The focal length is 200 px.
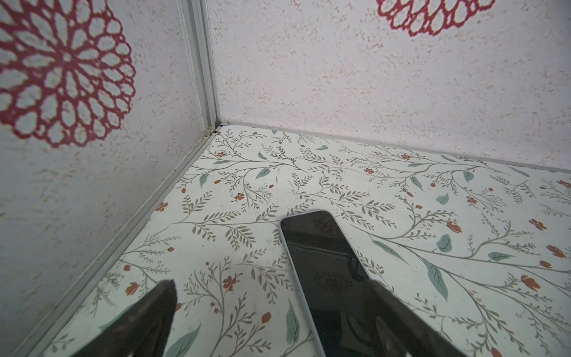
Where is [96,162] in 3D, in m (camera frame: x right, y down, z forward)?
(-0.230, -0.018, 0.264)

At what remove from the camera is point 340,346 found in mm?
158

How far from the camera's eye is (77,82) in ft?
0.746

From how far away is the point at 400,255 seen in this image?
0.734ft

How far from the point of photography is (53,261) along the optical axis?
0.231 m

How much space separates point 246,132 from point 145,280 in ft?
0.950

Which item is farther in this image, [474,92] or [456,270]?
[474,92]

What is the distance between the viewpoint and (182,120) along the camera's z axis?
0.409 metres

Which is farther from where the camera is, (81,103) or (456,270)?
(81,103)

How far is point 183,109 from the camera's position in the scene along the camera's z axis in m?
0.407

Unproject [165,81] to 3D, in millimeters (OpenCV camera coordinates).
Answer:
(-186, -157, 353)

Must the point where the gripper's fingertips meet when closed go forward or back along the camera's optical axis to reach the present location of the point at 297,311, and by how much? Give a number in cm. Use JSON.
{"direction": "forward", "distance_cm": 9.0}

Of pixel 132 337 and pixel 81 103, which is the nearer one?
pixel 132 337

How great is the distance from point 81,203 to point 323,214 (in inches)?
11.98

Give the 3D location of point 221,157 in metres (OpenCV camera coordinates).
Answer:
(-0.089, -0.031, 0.350)

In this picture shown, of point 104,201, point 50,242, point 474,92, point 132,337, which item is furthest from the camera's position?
point 474,92

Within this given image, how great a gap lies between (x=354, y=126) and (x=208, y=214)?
346 millimetres

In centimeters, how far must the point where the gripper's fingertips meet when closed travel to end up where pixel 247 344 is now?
11.1

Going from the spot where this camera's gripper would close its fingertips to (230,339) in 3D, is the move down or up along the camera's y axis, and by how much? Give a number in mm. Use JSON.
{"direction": "down", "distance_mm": 79}

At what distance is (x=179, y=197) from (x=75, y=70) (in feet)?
0.579

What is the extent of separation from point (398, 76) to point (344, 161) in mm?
182

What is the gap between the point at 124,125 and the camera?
29.2cm

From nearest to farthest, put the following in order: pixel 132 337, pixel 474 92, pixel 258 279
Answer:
pixel 132 337
pixel 258 279
pixel 474 92

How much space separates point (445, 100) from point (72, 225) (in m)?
0.609

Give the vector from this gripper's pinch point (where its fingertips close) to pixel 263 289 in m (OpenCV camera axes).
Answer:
(-0.008, 0.054, 0.103)

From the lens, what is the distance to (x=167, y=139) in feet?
1.235

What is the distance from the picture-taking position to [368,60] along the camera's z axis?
36.0 centimetres
